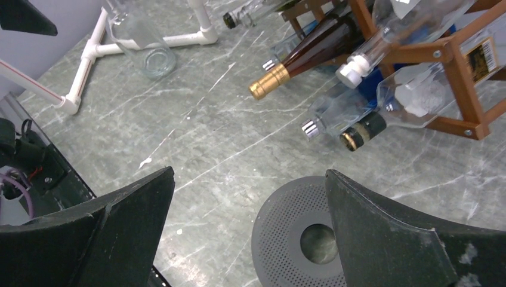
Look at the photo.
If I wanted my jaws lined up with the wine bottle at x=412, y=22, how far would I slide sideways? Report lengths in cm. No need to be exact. Maybe 19 centimetres right.
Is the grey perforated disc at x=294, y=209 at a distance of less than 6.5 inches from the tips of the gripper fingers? no
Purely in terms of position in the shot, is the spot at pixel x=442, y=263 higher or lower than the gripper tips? The spot at pixel x=442, y=263 is lower in the shot.
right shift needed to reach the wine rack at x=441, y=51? yes
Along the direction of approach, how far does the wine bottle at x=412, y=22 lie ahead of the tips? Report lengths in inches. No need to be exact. Around 9 inches to go.
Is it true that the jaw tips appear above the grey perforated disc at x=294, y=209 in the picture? Yes.
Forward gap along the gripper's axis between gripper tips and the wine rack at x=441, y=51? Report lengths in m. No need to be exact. I'd say 0.17 metres.
